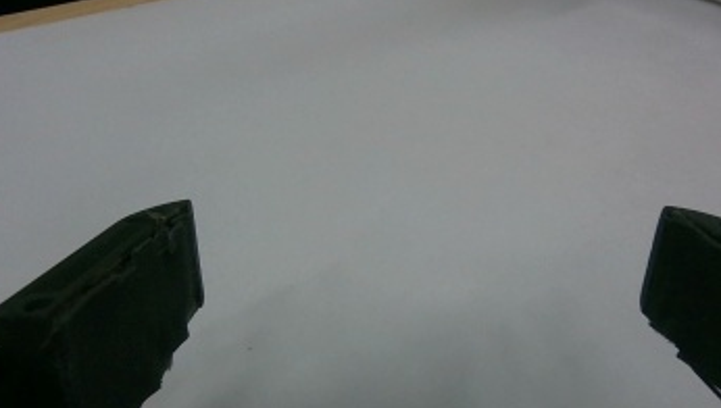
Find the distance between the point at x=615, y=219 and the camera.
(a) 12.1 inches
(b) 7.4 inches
b
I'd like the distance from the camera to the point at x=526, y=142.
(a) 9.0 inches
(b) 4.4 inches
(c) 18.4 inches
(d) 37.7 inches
a
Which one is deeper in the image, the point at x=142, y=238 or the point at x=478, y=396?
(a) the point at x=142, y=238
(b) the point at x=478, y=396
b
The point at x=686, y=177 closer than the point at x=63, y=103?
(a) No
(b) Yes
b
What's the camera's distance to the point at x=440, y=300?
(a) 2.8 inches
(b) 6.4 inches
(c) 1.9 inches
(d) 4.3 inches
b
